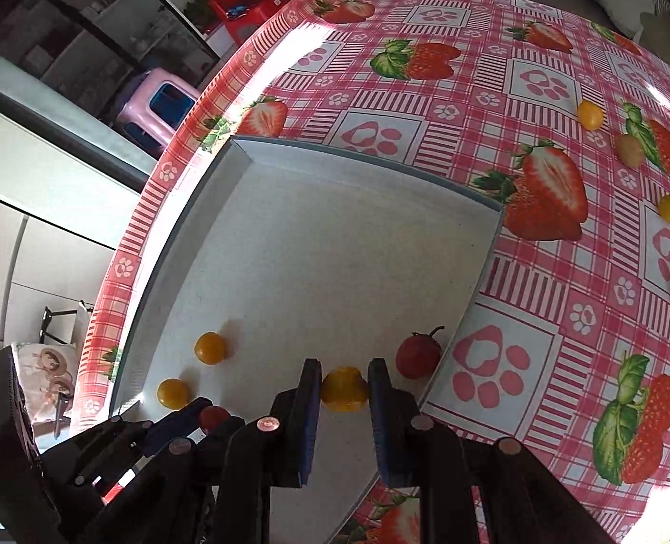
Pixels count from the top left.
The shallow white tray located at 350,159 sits 0.17 m from the camera.
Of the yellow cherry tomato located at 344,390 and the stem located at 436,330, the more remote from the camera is the stem.
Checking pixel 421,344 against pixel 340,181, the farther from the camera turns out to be pixel 340,181.
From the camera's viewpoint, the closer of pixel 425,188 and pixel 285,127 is pixel 425,188.
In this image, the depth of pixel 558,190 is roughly 0.14 m.
